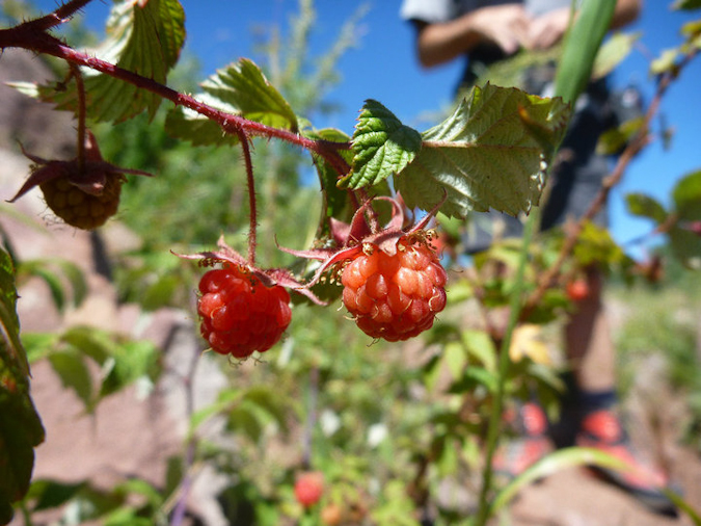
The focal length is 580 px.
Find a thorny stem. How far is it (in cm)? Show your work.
Location: (250, 196)
Endpoints: (242, 130), (254, 264)
Span in pixels = sqrt((254 - 242)^2 + (264 - 130)^2) = 135 px
Physical span: about 1.9 cm
Depth = focal length * physical span / span in pixels = 580 * 1.9 / 135 = 8.2 cm
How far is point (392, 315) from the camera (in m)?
0.078
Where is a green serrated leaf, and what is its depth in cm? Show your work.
Location: (486, 153)
Endpoints: (405, 201), (567, 107)
Span in pixels = sqrt((567 - 405)^2 + (201 - 107)^2) = 187 px
Physical span: about 2.6 cm
Depth = focal length * physical span / span in pixels = 580 * 2.6 / 187 = 8.1 cm
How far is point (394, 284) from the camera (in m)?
0.079
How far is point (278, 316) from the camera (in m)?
0.085
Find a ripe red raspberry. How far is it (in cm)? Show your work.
Location: (395, 289)
Endpoints: (349, 310), (442, 267)
Span in pixels = sqrt((442 - 349)^2 + (310 - 267)^2) = 102 px
Physical span: about 1.4 cm
Depth = focal length * physical span / span in pixels = 580 * 1.4 / 102 = 8.0 cm
